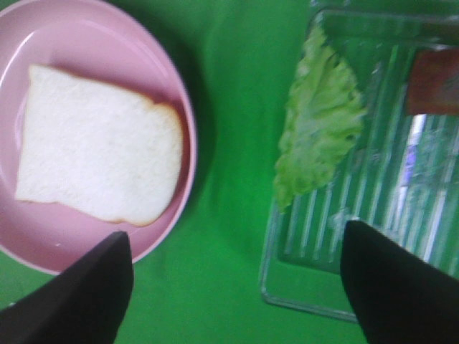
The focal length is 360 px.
If a tape measure were stretched from the bread at 101,153 to the lettuce at 325,110, which way would it unroll in the image, left or right?

right

A person stands opposite the camera, facing it. Is 'reach right from the bread at 101,153' the right advice for getting the lettuce at 325,110?

no

Panning which way, right or left, would be a mistake if you want the plate at 88,39 centred in the shot?

right

